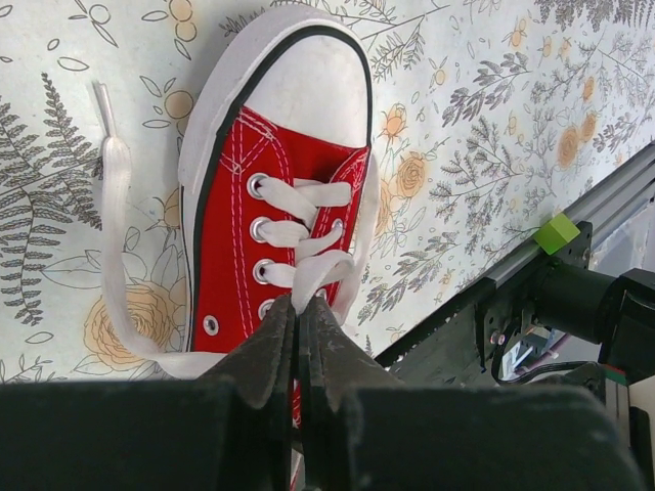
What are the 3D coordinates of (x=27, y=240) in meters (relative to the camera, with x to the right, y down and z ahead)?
(-0.112, -0.002, 0.159)

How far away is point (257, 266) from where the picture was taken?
166 millimetres

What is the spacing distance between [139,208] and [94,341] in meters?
0.06

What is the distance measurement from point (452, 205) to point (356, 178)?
0.499 ft

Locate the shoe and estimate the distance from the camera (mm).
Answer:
[226,235], 166 mm

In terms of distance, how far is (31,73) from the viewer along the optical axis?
148 millimetres

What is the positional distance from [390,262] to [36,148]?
0.687ft

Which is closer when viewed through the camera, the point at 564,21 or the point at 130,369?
the point at 130,369

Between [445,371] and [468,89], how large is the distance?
0.22m

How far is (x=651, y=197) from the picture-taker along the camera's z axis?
61.1 cm

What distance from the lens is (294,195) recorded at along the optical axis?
6.66 inches

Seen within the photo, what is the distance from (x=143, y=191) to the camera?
0.18m

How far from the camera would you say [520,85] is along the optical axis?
343 mm

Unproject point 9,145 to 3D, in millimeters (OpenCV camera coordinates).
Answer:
(-111, -35, 148)

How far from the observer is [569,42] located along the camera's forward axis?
1.228 feet

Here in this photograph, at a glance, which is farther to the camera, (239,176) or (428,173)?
(428,173)

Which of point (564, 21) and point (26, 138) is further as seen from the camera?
point (564, 21)

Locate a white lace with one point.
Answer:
(316, 274)

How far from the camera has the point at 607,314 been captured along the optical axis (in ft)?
1.24
